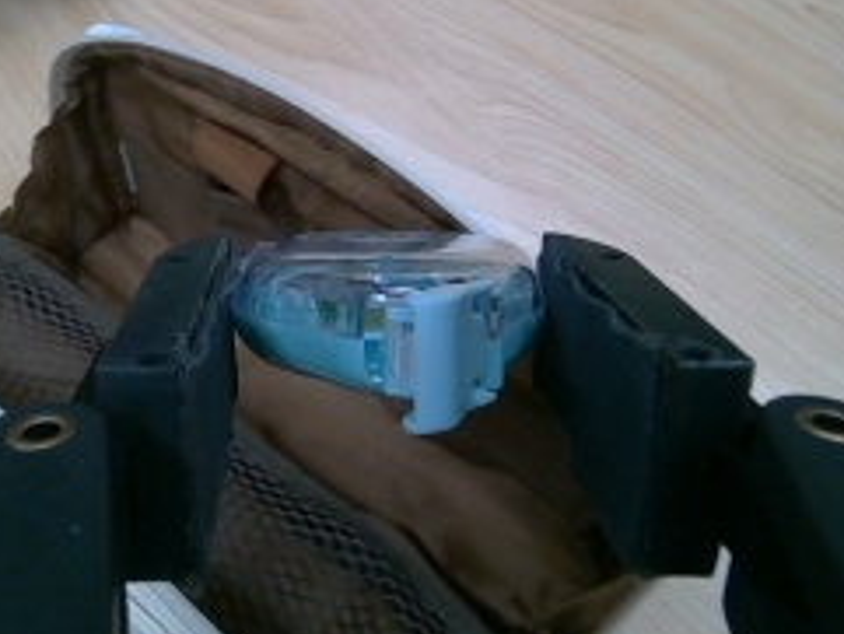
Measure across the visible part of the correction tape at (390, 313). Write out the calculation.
Real size ≈ 3.6 cm
Opposite edges: (239, 332), (534, 332)
Size in the image = 534 − 239 = 295 px
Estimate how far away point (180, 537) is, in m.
0.075
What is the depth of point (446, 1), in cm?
34.9
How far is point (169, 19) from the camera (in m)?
0.358
